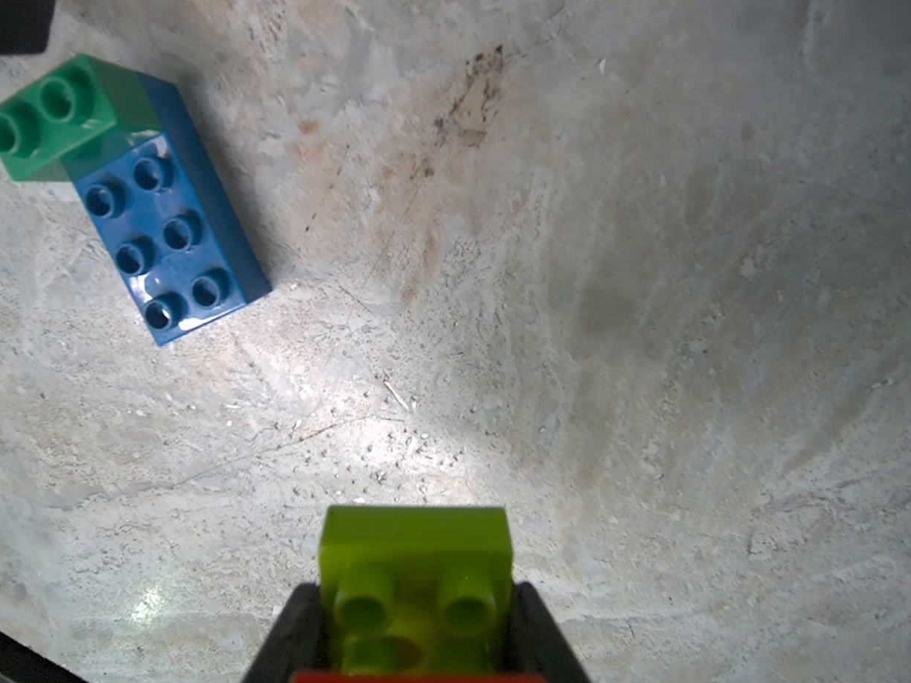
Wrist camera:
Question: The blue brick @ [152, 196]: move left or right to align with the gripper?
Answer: Right

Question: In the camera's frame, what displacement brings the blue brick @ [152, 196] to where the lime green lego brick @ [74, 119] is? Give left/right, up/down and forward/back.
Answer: 0.5 cm to the left, 1.0 cm up and 2.5 cm back

